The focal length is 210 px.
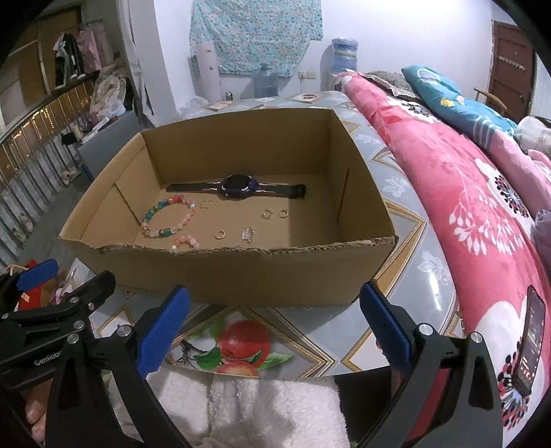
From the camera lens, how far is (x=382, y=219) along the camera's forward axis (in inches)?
5.24

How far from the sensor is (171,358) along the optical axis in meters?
0.17

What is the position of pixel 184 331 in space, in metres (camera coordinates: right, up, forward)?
(-0.094, -0.109, 0.192)

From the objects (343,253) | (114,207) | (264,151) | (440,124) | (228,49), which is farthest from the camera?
(228,49)

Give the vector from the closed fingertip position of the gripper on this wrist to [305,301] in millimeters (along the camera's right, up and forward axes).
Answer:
(30, -31, 58)

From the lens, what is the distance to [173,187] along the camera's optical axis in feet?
1.11

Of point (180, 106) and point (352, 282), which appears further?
point (180, 106)

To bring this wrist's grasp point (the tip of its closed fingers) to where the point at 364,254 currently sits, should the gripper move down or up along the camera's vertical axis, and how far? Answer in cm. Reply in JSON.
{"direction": "up", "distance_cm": 2.1}

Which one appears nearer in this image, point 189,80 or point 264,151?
point 264,151

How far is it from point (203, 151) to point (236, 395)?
32.9cm

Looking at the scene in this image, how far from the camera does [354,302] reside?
0.656ft

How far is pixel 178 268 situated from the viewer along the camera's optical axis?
0.14 meters

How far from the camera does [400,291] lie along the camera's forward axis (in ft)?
0.63

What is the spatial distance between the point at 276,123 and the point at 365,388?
1.125ft

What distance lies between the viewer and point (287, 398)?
15.5 cm

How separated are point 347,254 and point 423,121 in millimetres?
587

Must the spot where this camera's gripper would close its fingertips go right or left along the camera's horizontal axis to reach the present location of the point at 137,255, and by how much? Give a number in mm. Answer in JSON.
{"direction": "left", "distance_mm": 97}

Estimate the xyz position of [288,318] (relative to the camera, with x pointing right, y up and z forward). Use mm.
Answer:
(16, -89, 197)

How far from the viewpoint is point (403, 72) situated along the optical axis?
1.978ft

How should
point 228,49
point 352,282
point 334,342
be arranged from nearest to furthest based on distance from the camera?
point 352,282
point 334,342
point 228,49

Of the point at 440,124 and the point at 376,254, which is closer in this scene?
the point at 376,254

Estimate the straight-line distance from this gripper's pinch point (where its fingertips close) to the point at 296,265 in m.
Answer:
0.02

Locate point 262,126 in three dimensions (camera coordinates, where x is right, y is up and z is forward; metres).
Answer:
(-0.014, 0.143, 0.275)

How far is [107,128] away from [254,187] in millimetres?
1579

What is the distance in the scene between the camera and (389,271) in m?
0.21

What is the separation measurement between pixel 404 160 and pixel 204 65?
7.029ft

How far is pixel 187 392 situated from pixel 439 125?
797 mm
